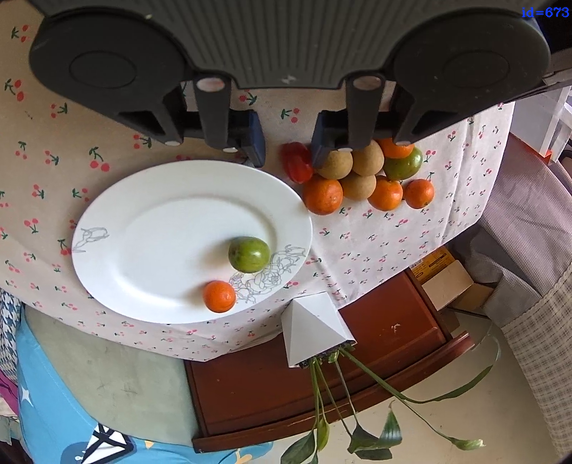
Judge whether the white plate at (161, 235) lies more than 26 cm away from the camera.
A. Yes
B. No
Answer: B. No
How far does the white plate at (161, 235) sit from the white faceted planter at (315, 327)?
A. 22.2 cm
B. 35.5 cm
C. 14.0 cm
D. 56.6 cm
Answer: A. 22.2 cm
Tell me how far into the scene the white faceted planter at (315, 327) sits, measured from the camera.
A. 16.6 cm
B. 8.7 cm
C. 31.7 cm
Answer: C. 31.7 cm
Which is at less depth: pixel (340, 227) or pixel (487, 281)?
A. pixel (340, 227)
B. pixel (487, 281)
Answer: A. pixel (340, 227)
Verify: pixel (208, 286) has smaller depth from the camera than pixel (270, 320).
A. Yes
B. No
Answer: A. Yes
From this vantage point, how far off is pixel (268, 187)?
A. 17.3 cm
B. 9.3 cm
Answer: A. 17.3 cm
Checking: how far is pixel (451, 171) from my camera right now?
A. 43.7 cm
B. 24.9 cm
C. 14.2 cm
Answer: B. 24.9 cm
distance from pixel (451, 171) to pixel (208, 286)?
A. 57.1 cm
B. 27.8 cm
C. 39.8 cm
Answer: B. 27.8 cm
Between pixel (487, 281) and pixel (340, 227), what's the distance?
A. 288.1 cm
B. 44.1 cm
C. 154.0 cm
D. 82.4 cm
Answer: B. 44.1 cm
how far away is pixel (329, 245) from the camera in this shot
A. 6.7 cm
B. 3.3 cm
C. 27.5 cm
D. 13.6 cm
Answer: C. 27.5 cm
